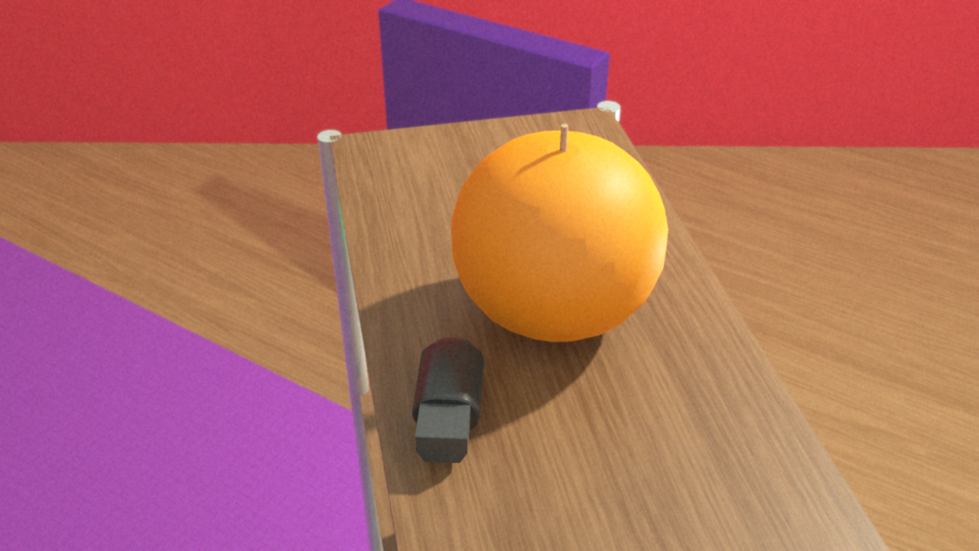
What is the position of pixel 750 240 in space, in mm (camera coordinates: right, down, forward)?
(790, -105, 2944)

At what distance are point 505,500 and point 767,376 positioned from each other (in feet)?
0.38

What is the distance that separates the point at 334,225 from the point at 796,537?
1.007ft

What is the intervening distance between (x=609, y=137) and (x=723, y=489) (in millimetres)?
228

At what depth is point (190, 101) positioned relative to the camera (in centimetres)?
328.2

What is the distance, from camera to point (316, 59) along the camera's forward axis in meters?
3.18

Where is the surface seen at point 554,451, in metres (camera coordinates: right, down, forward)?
(0.023, 0.061, 0.336)

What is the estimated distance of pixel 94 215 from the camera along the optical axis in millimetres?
3043

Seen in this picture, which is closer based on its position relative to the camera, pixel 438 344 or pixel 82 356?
pixel 438 344

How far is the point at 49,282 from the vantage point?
4.251 ft

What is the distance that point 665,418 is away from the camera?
0.35 metres

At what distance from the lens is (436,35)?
196.9 cm

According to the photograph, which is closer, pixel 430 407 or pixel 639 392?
pixel 430 407

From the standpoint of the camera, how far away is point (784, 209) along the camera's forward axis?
121.04 inches

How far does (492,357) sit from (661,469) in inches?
3.11

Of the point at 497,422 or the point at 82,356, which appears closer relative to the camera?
the point at 497,422

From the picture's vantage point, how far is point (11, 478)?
1037 millimetres
